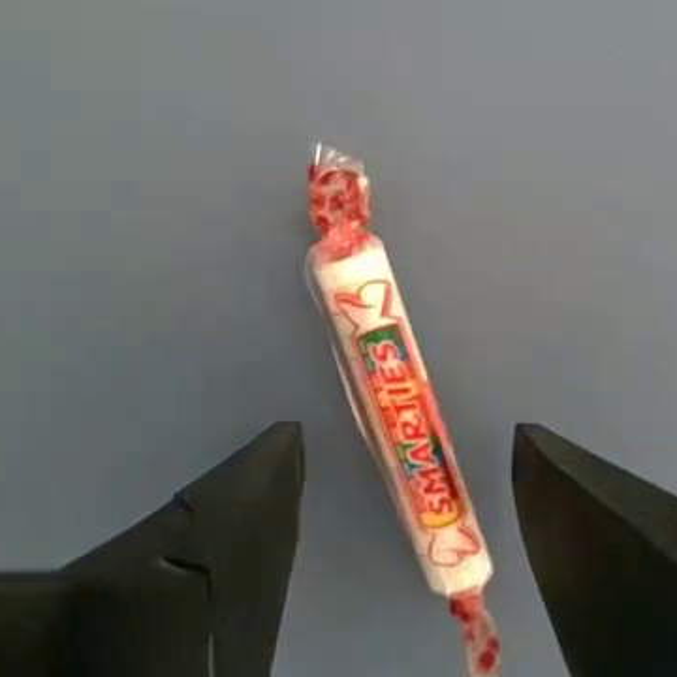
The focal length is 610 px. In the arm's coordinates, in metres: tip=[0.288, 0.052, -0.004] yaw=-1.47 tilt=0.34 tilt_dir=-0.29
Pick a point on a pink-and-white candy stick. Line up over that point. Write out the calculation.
Pink-and-white candy stick: at (390, 407)
Spot straight below the gripper: (414, 444)
Gap right in the image: about -0.005 m
Gap up in the image: about 0.008 m
Image right, in the arm's axes = (cos(yaw), sin(yaw)) = (cos(-1.47), sin(-1.47)) = (0.101, -0.995)
Image up, in the arm's axes = (-sin(yaw), cos(yaw)) = (0.995, 0.101)
Move = gap right * image right + gap up * image up = -0.005 * (0.101, -0.995) + 0.008 * (0.995, 0.101) = (0.007, 0.006) m
New position = tip + move = (0.288, 0.052) + (0.007, 0.006) = (0.295, 0.058) m
Distance to move = sqrt(0.007^2 + 0.006^2) = 0.009 m
Lined up to begin with (within 0.02 m)? 0.009 < 0.02, so yes
